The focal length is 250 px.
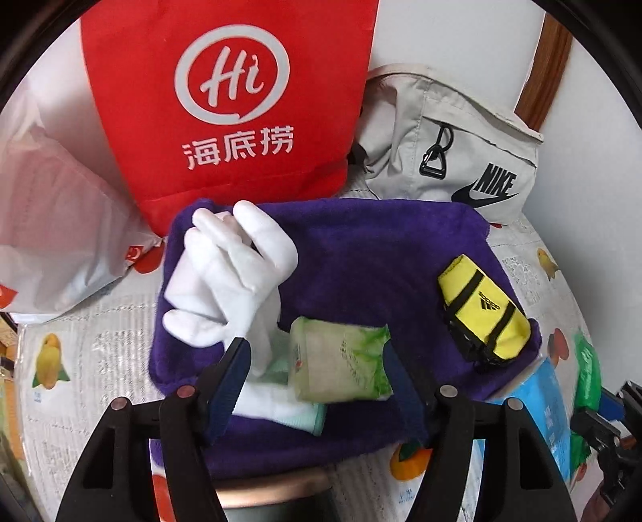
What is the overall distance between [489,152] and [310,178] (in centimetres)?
22.3

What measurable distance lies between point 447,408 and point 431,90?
0.271 meters

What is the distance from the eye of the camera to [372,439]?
0.434ft

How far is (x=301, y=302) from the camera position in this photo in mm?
206

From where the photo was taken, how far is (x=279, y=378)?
0.155 metres

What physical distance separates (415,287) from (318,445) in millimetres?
167

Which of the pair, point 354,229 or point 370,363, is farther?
point 354,229

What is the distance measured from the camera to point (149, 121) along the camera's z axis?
126 mm

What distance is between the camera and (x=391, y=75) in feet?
0.588

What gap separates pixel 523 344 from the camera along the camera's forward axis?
6.42 inches

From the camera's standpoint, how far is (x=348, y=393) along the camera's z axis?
0.137 m

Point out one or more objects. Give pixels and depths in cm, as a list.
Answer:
- grey fabric sling bag (454, 153): 21.6 cm
- puffy white glove (233, 273): 12.9 cm
- yellow pouch (484, 313): 18.0 cm
- stiff red paper bag (241, 100): 14.4 cm
- pale green tissue pack (341, 366): 14.5 cm
- plush purple towel (361, 249): 24.4 cm

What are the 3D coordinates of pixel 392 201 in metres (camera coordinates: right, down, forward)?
(0.081, -0.082, 0.244)

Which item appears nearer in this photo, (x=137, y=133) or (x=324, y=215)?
(x=137, y=133)

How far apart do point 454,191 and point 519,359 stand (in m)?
0.202

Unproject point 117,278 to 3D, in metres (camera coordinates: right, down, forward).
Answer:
(-0.202, -0.001, 0.190)

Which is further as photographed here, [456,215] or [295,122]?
[456,215]

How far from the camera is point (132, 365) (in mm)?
159
